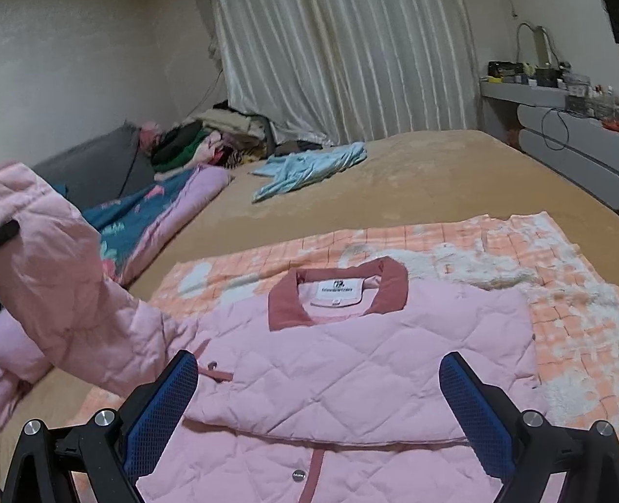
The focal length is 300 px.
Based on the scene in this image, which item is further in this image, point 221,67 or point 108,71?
point 221,67

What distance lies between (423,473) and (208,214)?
114.6cm

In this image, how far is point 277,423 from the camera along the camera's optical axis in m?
0.280

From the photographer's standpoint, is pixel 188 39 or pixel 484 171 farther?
pixel 188 39

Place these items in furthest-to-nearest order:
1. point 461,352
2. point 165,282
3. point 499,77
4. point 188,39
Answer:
point 188,39
point 499,77
point 165,282
point 461,352

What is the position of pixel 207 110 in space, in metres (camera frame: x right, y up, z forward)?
(-0.847, 1.178, 2.193)

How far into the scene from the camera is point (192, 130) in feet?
6.425

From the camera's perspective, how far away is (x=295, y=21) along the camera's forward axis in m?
2.019

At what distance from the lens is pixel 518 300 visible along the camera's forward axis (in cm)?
31.6

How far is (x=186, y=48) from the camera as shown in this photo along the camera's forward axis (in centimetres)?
231.9

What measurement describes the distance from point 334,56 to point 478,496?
2769 mm

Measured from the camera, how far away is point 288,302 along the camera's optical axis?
1.588 feet

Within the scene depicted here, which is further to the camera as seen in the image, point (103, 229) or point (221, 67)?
point (221, 67)

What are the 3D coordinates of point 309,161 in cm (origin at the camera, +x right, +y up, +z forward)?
(-0.1, 37.9, 122.1)

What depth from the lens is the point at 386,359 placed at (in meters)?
0.308

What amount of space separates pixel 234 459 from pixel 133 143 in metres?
2.192

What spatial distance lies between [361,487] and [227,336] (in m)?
0.303

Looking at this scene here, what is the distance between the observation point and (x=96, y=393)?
44.1 centimetres

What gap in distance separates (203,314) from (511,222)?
2.264ft

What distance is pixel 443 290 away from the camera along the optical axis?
41.7cm

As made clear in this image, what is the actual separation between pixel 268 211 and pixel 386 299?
25.41 inches

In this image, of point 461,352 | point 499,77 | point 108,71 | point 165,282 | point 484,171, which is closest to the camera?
point 461,352

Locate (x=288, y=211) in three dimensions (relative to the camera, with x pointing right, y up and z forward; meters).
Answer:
(-0.065, 0.124, 0.926)
